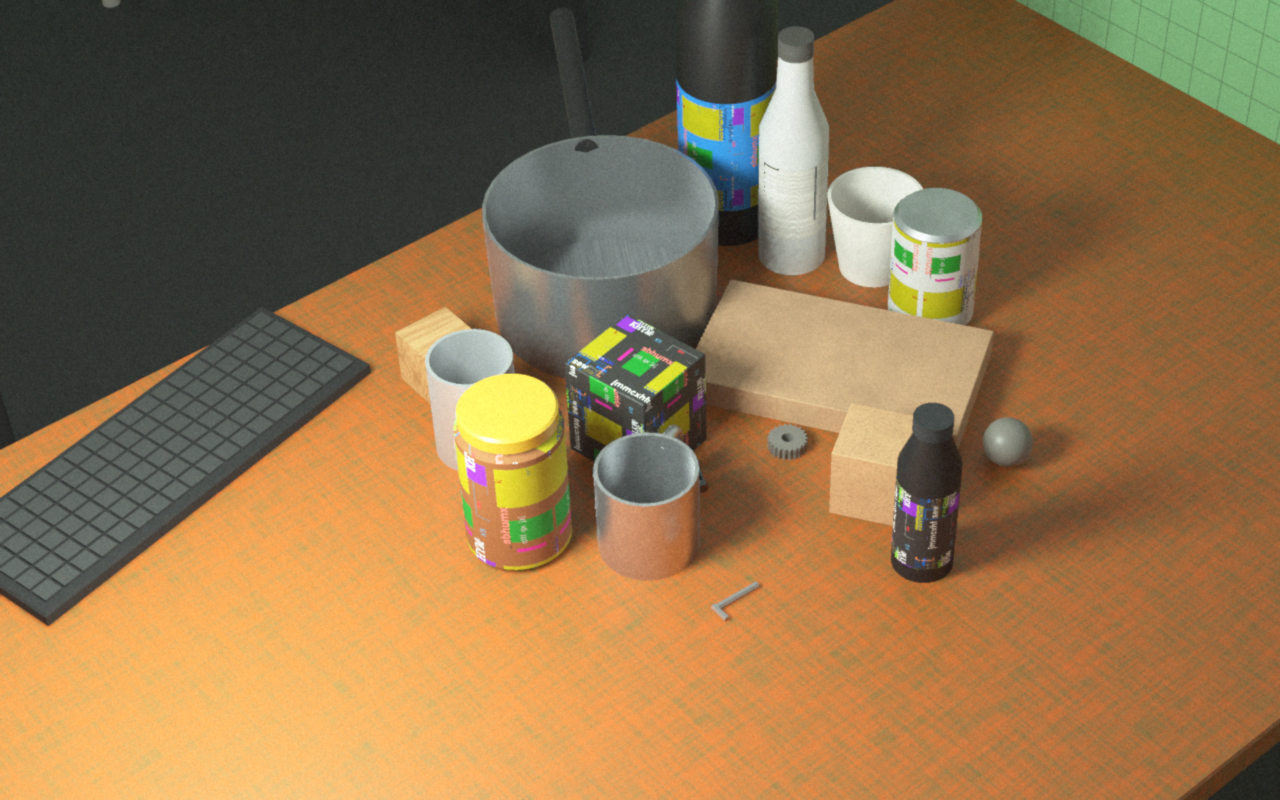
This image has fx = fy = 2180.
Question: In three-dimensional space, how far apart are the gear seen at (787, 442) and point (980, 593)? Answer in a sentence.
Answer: They're about 0.21 meters apart.

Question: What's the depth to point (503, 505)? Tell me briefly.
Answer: About 1.63 meters from the camera.

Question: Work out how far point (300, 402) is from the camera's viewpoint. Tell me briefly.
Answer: Somewhere near 1.81 meters.

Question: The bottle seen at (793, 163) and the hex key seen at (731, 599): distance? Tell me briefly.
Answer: approx 0.41 meters

